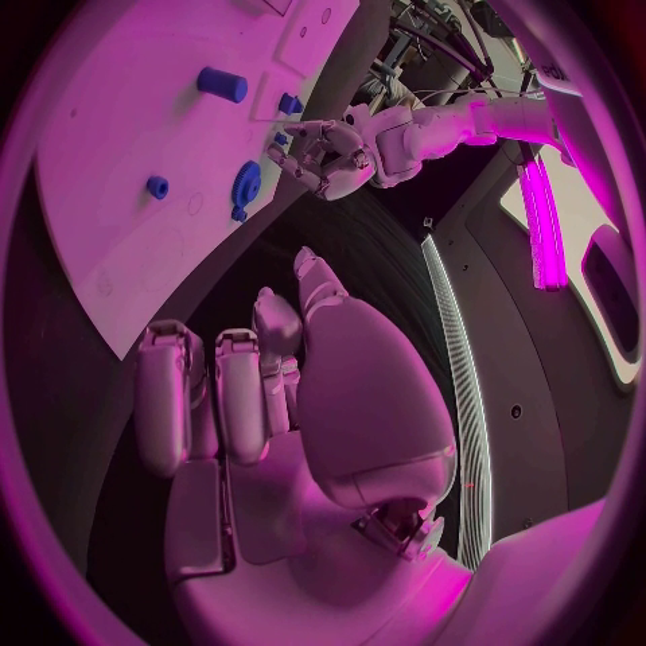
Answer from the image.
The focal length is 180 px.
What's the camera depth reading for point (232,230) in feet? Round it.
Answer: 1
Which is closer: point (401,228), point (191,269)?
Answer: point (191,269)
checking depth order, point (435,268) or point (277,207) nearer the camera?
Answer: point (277,207)
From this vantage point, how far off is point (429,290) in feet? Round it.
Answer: 7
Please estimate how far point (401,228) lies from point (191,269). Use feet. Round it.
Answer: 10
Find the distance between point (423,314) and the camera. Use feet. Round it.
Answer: 5
